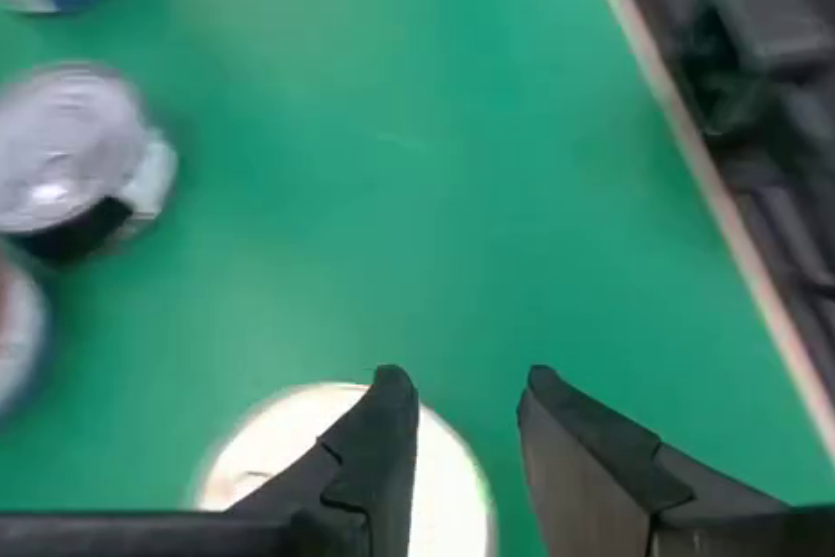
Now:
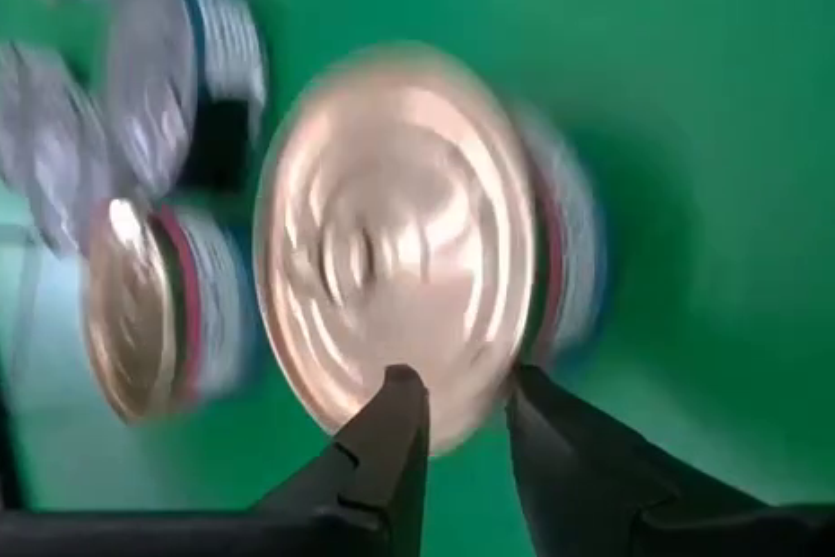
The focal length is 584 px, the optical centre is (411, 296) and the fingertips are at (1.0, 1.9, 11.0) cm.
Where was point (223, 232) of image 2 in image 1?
[41, 298]
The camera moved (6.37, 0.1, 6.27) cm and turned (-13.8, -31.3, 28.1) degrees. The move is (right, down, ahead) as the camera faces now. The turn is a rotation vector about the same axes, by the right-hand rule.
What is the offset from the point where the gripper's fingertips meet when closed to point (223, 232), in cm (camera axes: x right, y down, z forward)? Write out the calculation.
Same point in image 1: (41, 298)
Lens distortion: small
Without the rotation = (41, 298) rotated by (13.8, 31.3, -28.1) degrees = (395, 246)
Shift in x = 395 - 223 = 172 px
Pixels from centre = 395 - 411 = -16 px
Depth = (focal length × move right - pixels from centre × move ahead) / shift = (584 × 6.37 - (-16) × 6.27) / 172 = (3720.08 - (-100.32)) / 172 = 3820.4 / 172 = 22.2 cm
Right of the camera = (x - centre x) × depth / focal length = (223 - 411) × 22.2 / 584 = -7.1 cm
Down from the camera = (y - centre y) × depth / focal length = (232 - 296) × 22.2 / 584 = -2.4 cm
From the fingertips = (right, down, depth) - fingertips = (-7.1, -2.4, 22.2) - (1.0, 1.9, 11.0) = (-8.1, -4.3, 11.2) cm
Between the fingers? no
